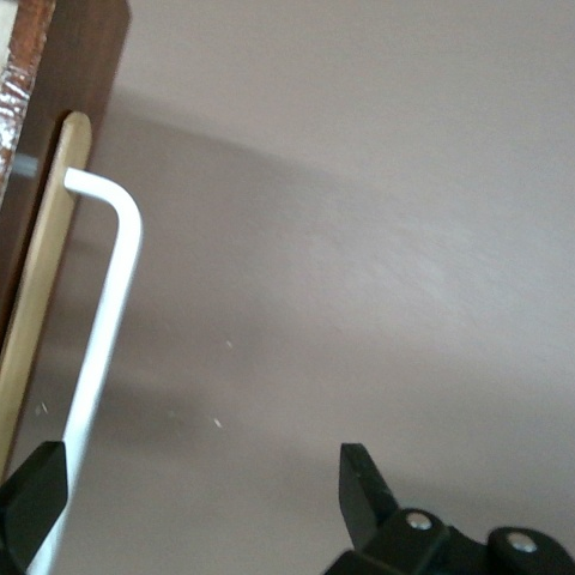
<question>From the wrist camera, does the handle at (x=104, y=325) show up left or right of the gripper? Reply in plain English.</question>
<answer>I'd say left.</answer>
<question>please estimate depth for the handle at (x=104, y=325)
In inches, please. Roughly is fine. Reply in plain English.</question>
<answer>About 6 in.</answer>
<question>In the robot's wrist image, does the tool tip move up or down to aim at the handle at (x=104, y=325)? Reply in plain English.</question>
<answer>Move the hand up.</answer>
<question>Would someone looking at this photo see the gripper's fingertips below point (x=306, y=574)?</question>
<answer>No.</answer>
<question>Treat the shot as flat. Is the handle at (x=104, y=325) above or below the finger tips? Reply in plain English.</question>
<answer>In the shot, the handle at (x=104, y=325) is above the finger tips.</answer>
